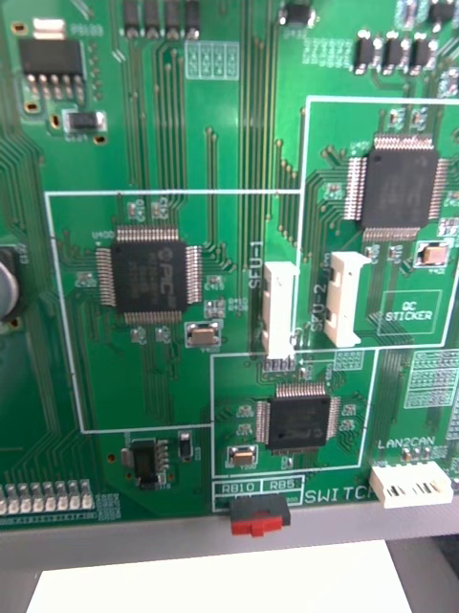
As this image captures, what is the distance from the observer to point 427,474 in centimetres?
6.6

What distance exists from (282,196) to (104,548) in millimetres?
68

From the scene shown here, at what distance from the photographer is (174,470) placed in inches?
2.46

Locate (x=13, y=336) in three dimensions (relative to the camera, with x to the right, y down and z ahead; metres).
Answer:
(-0.029, 0.004, 0.052)

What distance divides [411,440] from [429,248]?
0.112 ft

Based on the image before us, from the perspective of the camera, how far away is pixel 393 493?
6.4cm

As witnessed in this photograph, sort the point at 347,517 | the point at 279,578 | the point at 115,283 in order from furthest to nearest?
the point at 279,578, the point at 347,517, the point at 115,283

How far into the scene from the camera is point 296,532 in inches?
2.77

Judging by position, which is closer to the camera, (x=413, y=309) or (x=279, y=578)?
(x=413, y=309)

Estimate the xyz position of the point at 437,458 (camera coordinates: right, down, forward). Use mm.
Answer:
(39, 27, 67)

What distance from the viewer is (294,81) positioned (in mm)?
44

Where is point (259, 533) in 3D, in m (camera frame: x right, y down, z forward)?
(0.006, 0.037, 0.060)

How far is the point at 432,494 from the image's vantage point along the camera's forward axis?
64mm

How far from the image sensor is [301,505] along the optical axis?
2.68 inches

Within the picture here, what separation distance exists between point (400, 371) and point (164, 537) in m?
0.051

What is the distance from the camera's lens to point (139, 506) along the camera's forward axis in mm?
64

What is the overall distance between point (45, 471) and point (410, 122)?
0.241 ft

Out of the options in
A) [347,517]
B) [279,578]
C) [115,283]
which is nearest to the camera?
[115,283]

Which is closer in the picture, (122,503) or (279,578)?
(122,503)

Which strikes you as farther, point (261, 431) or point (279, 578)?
point (279, 578)

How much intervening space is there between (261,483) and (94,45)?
0.067m

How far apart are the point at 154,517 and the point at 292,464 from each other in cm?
2.6

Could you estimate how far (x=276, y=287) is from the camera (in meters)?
0.049
